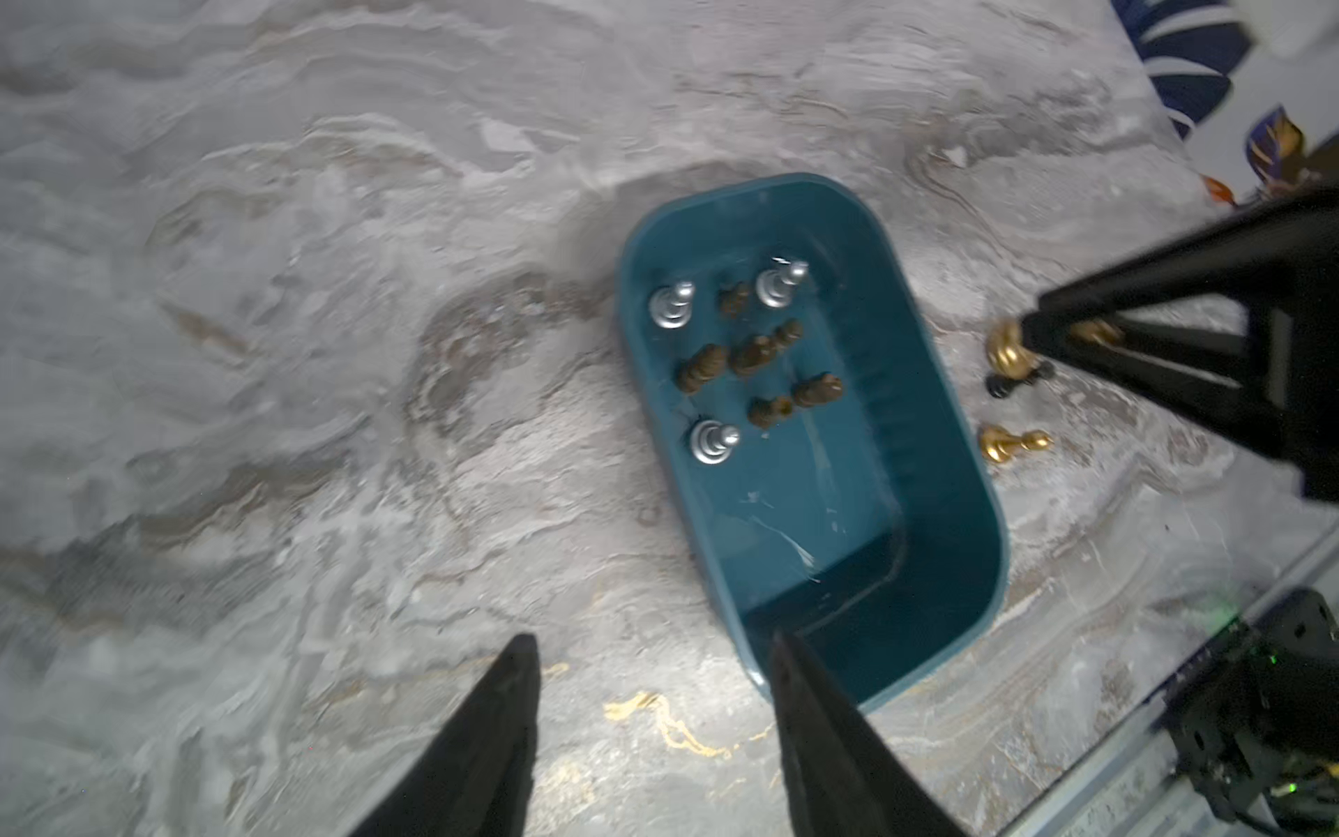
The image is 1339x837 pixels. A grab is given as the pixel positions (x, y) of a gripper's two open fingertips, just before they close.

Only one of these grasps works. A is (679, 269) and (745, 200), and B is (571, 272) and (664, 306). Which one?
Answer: B

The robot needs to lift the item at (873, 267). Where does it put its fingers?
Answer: [[679, 188], [747, 278]]

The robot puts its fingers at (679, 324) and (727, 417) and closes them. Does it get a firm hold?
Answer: Yes

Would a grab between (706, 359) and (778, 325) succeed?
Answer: No

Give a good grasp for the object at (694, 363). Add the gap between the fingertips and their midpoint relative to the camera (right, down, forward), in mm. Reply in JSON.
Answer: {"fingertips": [[676, 347], [716, 402]], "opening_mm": 37, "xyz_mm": [21, -11, 267]}

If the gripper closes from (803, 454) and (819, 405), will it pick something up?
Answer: No

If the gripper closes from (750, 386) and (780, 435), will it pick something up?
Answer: Yes

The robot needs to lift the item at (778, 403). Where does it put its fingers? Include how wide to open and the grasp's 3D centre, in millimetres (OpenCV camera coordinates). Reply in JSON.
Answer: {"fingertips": [[754, 440], [771, 388]], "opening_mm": 33, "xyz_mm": [63, 10, 286]}

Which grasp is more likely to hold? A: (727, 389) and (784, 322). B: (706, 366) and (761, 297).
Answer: A

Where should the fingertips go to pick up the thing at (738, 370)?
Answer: [[743, 326], [769, 384]]

